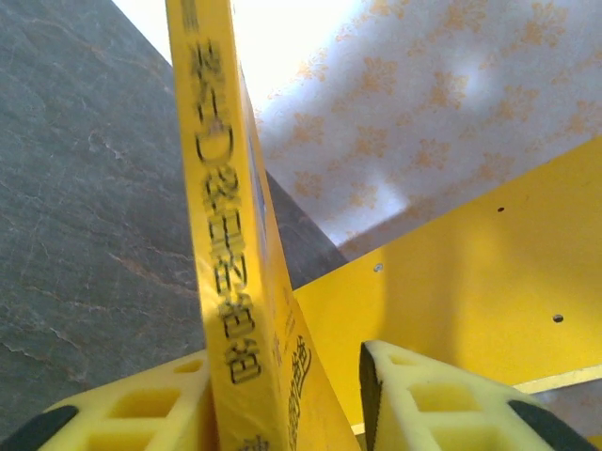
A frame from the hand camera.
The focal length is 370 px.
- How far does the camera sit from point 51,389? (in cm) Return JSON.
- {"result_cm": 24.0}
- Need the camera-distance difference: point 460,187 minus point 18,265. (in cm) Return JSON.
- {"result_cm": 31.6}
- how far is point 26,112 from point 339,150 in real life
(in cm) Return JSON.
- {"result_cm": 39.2}
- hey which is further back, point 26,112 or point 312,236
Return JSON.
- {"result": "point 312,236"}
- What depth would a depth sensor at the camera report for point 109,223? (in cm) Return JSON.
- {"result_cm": 33.1}
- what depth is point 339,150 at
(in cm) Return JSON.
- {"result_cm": 57.0}
